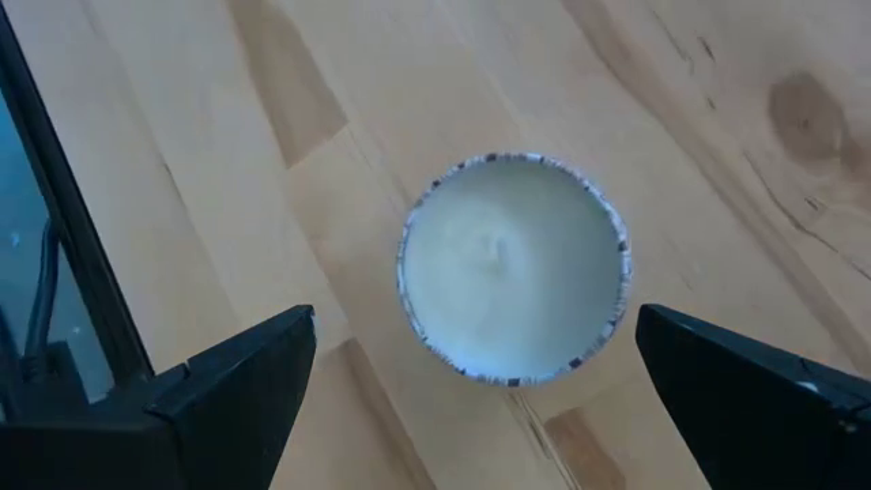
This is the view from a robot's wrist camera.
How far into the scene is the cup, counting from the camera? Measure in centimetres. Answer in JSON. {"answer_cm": 11.8}
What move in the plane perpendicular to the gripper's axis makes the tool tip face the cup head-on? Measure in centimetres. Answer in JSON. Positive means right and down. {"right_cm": 0.9, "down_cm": -1.1}
